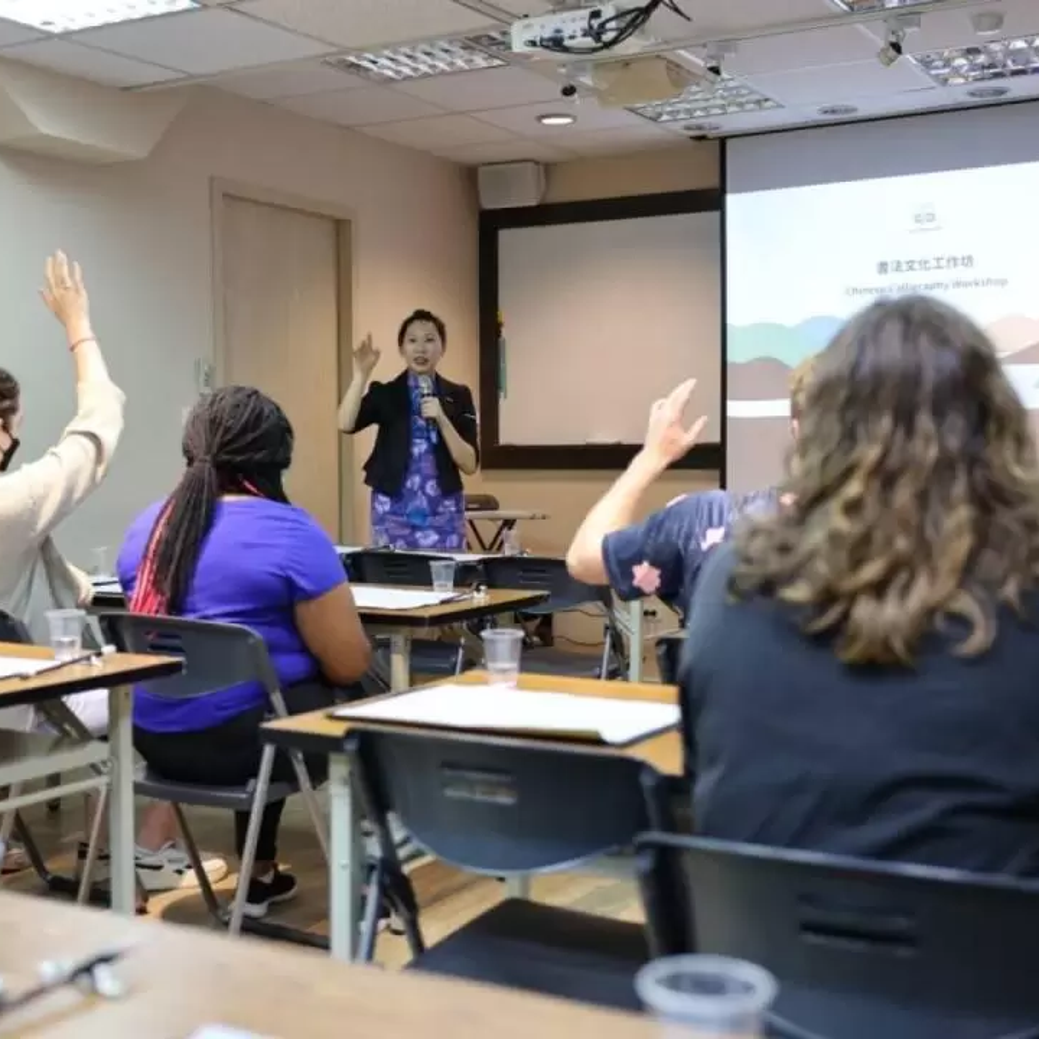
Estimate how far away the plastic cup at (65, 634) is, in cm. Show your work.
Edge pixels: (65, 608), (65, 661)
Actual size parallel to the image plane ≈ 10.0 cm
Size in the image = 661 - 608 = 53 px
Focal length ≈ 1370 px
Depth = focal length × actual size / size in the image = 1370 × 10.0 / 53 = 258.5 cm
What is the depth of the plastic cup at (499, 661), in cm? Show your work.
Edge pixels: (502, 627), (502, 686)
Actual size parallel to the image plane ≈ 9.7 cm
Size in the image = 686 - 627 = 59 px
Depth = focal length × actual size / size in the image = 1370 × 9.7 / 59 = 225.2 cm
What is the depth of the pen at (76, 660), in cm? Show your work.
Edge pixels: (31, 667), (115, 653)
Actual size parallel to the image plane ≈ 15.6 cm
Size in the image = √((115 - 31)² + (667 - 653)²) = 85 px
Depth = focal length × actual size / size in the image = 1370 × 15.6 / 85 = 251.4 cm
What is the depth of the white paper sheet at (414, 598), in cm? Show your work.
Edge pixels: (351, 589), (462, 597)
Actual size parallel to the image plane ≈ 28.6 cm
Size in the image = √((462 - 351)² + (597 - 589)²) = 111 px
Depth = focal length × actual size / size in the image = 1370 × 28.6 / 111 = 353.0 cm
